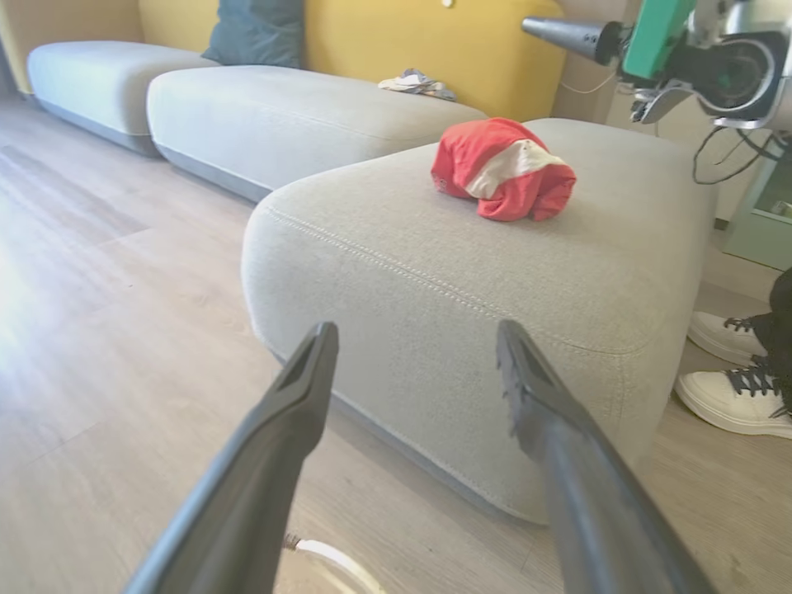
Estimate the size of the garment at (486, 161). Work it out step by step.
Real size ~ 16.5 cm
Opposite edges: (443, 135), (563, 207)
Size in the image = sqrt((563 - 443)**2 + (207 - 135)**2) = 140 px
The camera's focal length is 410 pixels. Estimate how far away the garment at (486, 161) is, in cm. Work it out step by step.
Depth = focal length * real size / size in the image = 410 * 16.5 / 140 = 48.3 cm
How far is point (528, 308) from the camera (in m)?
0.381
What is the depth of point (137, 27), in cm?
217.2
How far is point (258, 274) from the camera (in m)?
0.561
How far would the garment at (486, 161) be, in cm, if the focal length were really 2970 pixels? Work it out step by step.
Depth = focal length * real size / size in the image = 2970 * 16.5 / 140 = 350.0 cm
